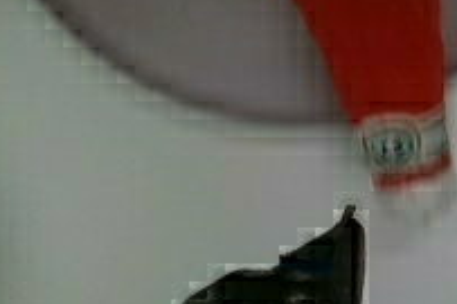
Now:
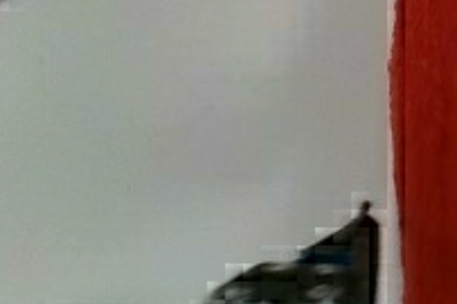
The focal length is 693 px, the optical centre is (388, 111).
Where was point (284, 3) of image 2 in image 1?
out of view
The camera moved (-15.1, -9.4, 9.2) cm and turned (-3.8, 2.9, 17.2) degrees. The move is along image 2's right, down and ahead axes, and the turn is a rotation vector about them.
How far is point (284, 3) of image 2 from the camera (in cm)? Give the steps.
Match in image 1: out of view, so can't triangulate
Estimated depth ≈ 21.9 cm
